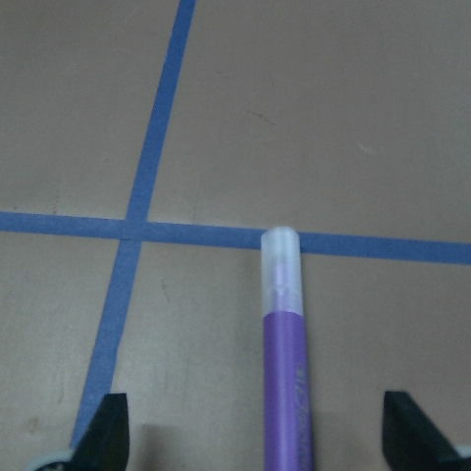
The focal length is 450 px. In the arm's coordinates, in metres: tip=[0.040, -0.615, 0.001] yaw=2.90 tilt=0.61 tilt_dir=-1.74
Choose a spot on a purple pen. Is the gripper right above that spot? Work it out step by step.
Purple pen: at (287, 397)
Going straight down, the gripper lands at: (258, 400)
Offset right in the picture ≈ 0.009 m
Offset up in the picture ≈ -0.001 m
Picture right, in the arm's axes = (cos(yaw), sin(yaw)) = (cos(2.90), sin(2.90)) = (-0.971, 0.239)
Picture up, in the arm's axes = (-sin(yaw), cos(yaw)) = (-0.239, -0.971)
Move = offset right * picture right + offset up * picture up = 0.009 * (-0.971, 0.239) + (-0.001) * (-0.239, -0.971) = (-0.008, 0.003) m
New position = tip + move = (0.040, -0.615) + (-0.008, 0.003) = (0.032, -0.612) m
Length of the move = sqrt((-0.008)^2 + 0.003^2) = 0.009 m
Lined up (within 0.02 m)? 0.009 < 0.02, so yes
